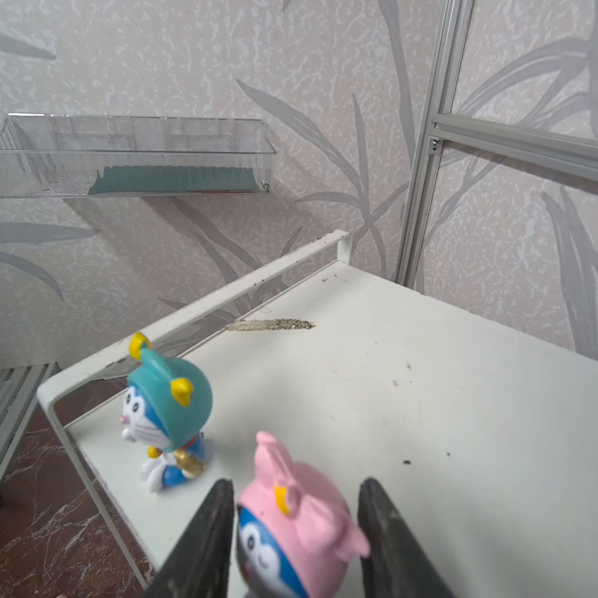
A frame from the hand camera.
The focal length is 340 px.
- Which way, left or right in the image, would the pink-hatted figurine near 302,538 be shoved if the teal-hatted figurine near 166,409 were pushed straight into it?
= right
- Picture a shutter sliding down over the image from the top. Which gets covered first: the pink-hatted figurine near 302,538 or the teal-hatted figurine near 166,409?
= the teal-hatted figurine
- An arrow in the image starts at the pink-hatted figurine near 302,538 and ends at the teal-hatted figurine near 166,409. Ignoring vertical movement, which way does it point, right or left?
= left
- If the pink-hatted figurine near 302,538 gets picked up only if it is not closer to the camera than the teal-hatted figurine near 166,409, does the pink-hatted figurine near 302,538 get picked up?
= no
